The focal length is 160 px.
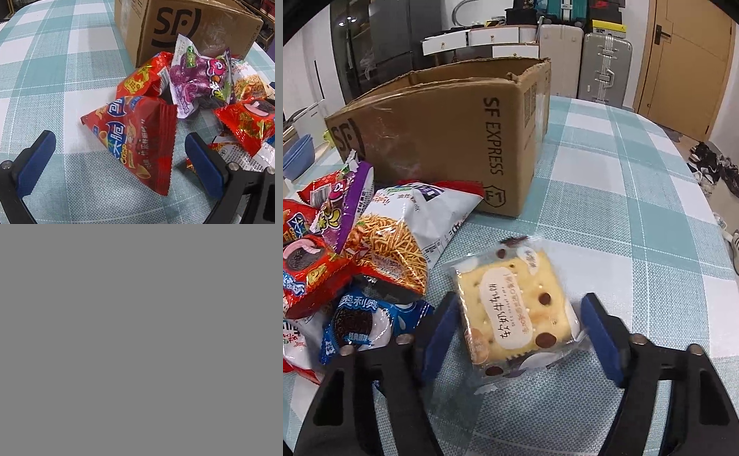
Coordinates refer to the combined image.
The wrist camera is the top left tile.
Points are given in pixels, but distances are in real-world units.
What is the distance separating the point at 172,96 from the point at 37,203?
0.620 feet

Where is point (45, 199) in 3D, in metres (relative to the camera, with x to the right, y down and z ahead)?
(-0.089, 0.096, 0.122)

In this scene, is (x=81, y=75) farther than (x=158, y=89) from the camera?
Yes

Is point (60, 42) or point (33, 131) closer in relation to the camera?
point (33, 131)

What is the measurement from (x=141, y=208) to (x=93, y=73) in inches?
7.66

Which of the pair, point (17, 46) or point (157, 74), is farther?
point (17, 46)

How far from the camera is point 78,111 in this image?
18.7 centimetres

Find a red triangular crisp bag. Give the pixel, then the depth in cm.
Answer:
(137,143), 11.9 cm

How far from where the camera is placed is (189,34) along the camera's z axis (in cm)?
18.2

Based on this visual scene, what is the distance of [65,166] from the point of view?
0.483 feet

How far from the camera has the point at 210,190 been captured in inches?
2.91

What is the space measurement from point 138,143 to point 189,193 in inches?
3.76

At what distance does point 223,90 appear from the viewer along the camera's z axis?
0.190m

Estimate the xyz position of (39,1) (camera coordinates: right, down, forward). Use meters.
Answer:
(-0.372, -0.415, 0.395)

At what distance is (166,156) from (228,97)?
142 mm

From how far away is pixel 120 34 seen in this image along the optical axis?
0.969ft

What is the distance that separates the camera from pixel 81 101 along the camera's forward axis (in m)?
0.194

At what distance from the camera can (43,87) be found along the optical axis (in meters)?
0.196

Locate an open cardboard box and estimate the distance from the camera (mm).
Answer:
(175, 12), 149 mm
